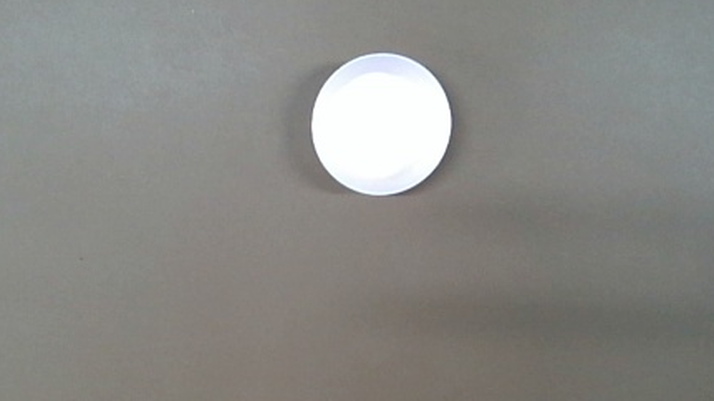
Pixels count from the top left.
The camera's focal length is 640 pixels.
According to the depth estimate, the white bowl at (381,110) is 581 mm from the camera.
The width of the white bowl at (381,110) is 121 mm.
